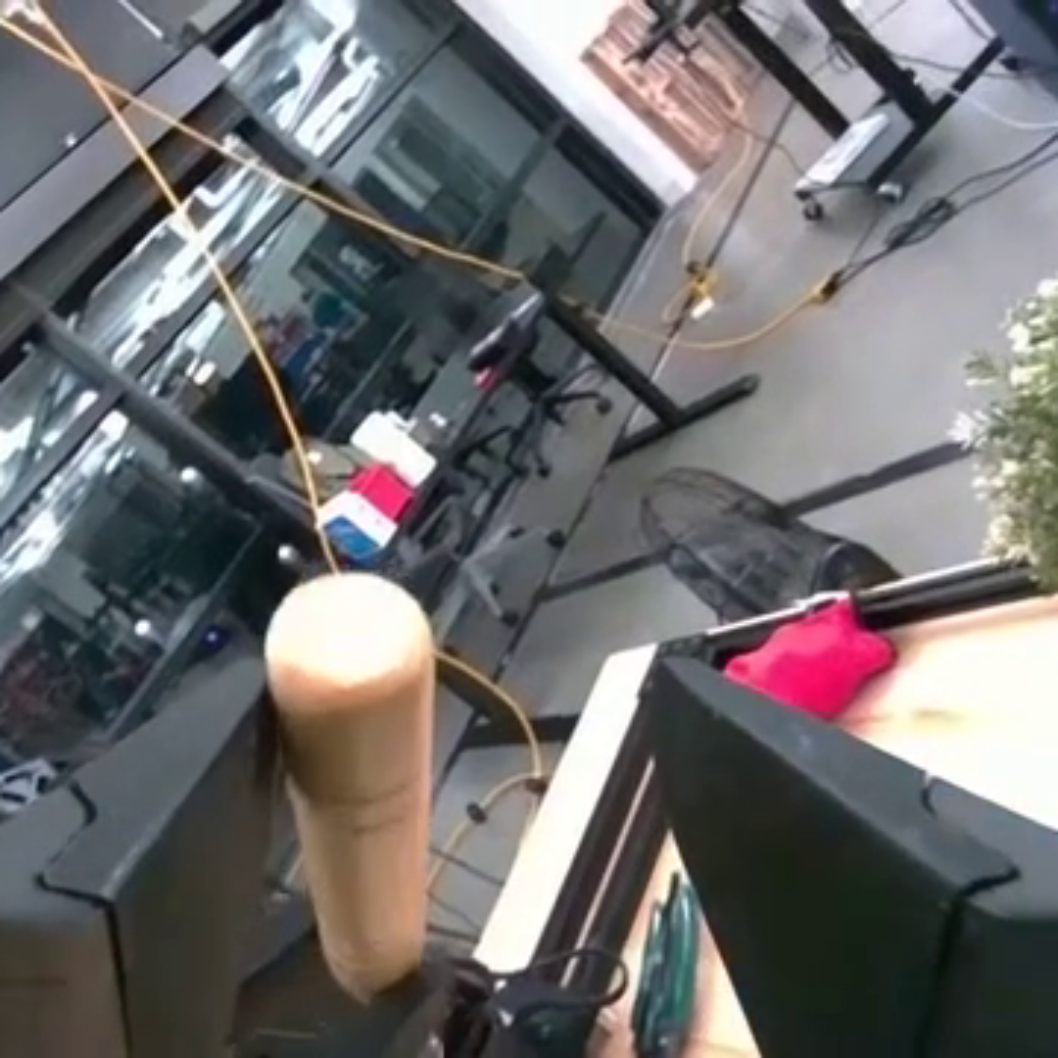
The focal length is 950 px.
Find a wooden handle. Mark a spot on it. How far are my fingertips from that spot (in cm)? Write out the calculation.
Where the fingertips would meet: pixel (481, 691), depth ≈ 10.9 cm
Wooden handle: pixel (351, 630), depth ≈ 9.1 cm
Forward = object depth - fingertip depth = 9.1 - 10.9 = -1.8 cm
Right of the fingertips ≈ -1.4 cm
Down from the fingertips ≈ -0.9 cm
Total distance = √(forward² + right² + down²) = √((-1.8)² + (-1.4)² + (-0.9)²) = 2.5 cm
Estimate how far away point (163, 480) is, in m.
3.81
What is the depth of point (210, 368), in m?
3.90
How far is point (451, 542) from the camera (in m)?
3.58
